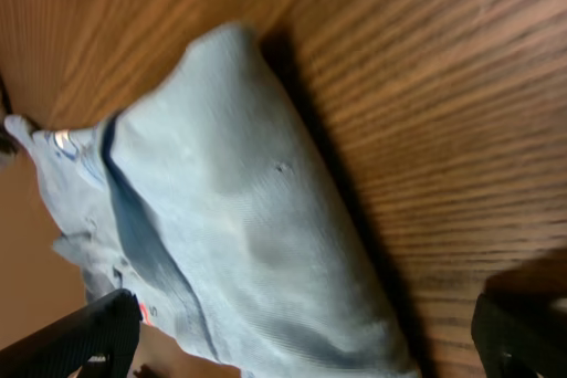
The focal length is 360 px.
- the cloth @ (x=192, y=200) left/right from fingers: left: 42 millimeters
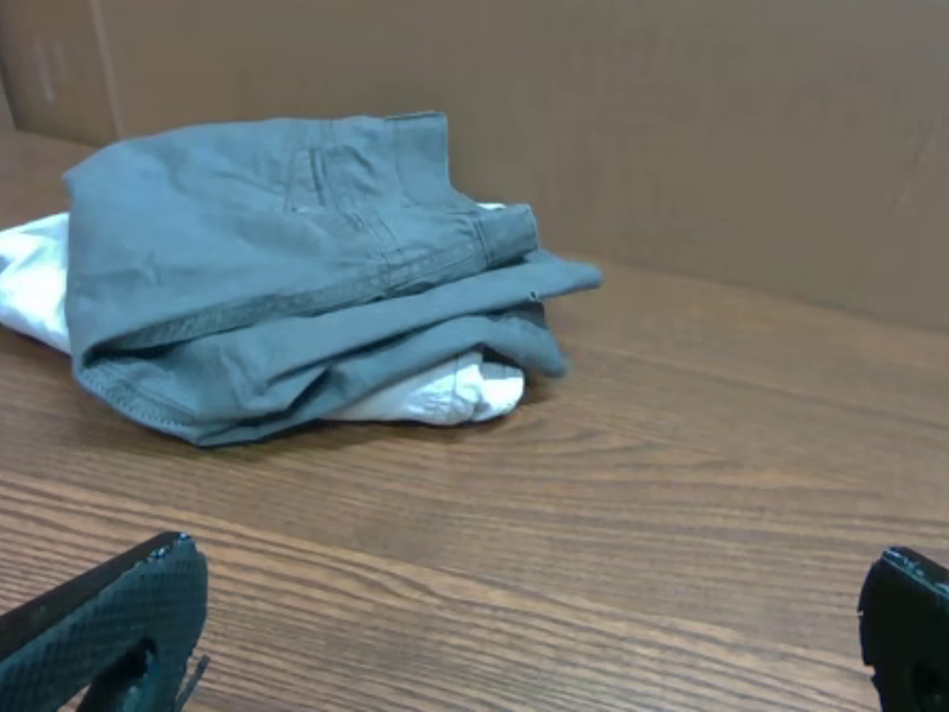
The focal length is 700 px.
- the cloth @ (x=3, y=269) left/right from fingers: left: 282 millimeters
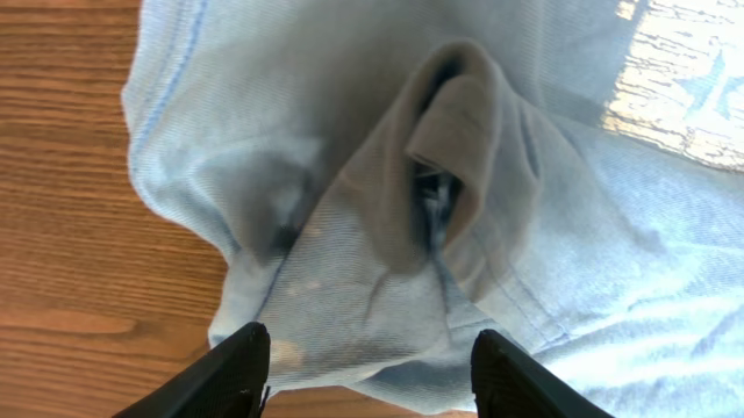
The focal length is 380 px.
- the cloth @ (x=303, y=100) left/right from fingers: left: 21 millimeters
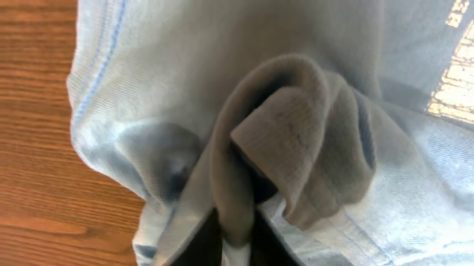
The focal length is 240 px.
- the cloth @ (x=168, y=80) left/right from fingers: left: 28 millimeters
